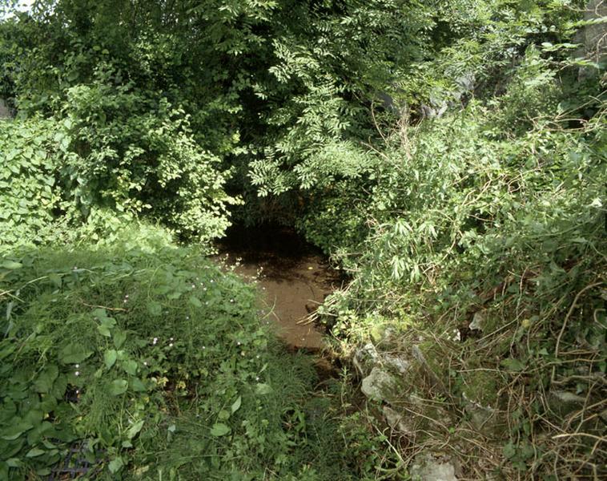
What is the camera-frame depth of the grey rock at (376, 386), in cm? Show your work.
Opposite edges: (361, 383), (396, 383)
Physical size across the line of sight ≈ 26.4 cm
Size in the image = 396 − 361 = 35 px
Focal length ≈ 420 px
Depth = focal length × physical size ÷ size in the image = 420 × 26.4 ÷ 35 = 316.8 cm
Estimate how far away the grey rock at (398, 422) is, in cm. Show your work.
Opposite edges: (382, 412), (414, 429)
Physical size across the line of sight ≈ 25.5 cm
Size in the image = √((414 − 382)² + (429 − 412)²) = 36 px
Depth = focal length × physical size ÷ size in the image = 420 × 25.5 ÷ 36 = 297.5 cm
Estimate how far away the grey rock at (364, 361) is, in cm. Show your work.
Opposite edges: (354, 366), (377, 351)
Physical size across the line of sight ≈ 24.0 cm
Size in the image = √((377 − 354)² + (366 − 351)²) = 27 px
Depth = focal length × physical size ÷ size in the image = 420 × 24.0 ÷ 27 = 373.3 cm
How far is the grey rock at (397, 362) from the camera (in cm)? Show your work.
Opposite edges: (382, 355), (408, 370)
Physical size across the line of sight ≈ 23.2 cm
Size in the image = √((408 − 382)² + (370 − 355)²) = 30 px
Depth = focal length × physical size ÷ size in the image = 420 × 23.2 ÷ 30 = 324.8 cm
